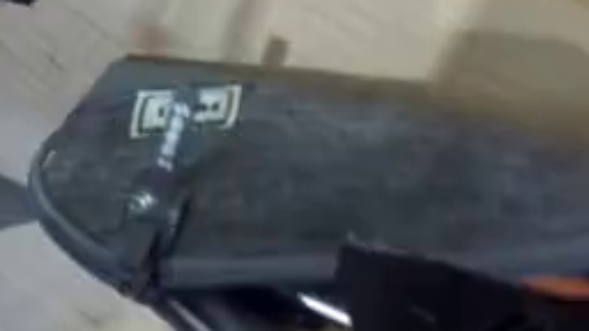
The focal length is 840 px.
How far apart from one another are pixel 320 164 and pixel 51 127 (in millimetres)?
138

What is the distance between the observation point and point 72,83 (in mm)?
332

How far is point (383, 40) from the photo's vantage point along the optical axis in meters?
0.309

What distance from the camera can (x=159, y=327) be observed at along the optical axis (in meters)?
0.360

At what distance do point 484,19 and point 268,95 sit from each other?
8.0 cm

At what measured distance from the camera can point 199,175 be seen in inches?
10.11

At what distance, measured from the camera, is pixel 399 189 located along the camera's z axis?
0.807ft

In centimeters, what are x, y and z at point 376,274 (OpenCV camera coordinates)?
(1.6, 2.2, 17.1)

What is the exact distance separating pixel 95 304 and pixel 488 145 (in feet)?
0.629

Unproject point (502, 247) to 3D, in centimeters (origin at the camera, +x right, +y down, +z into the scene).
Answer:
(5.3, 2.2, 23.1)

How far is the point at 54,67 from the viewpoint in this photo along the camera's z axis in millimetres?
332

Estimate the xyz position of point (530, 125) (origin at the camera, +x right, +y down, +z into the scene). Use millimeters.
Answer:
(79, -13, 310)

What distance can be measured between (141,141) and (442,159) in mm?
94

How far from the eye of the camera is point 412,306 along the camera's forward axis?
6.38 inches

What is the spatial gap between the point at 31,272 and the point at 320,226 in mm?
174

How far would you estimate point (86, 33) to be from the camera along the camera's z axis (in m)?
0.325

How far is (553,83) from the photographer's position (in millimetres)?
304

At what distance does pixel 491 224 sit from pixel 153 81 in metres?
0.126
